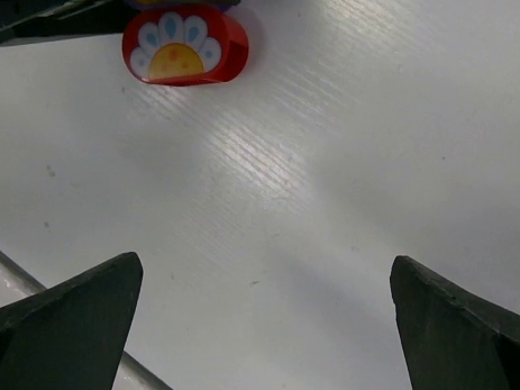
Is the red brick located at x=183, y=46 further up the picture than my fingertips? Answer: Yes.
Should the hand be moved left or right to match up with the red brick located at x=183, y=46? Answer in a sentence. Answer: For alignment with the red brick located at x=183, y=46, the direction of travel is left.
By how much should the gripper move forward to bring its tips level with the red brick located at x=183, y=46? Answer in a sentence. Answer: Along the tool axis, the red brick located at x=183, y=46 sits beyond the tool tip by 13.0 centimetres.
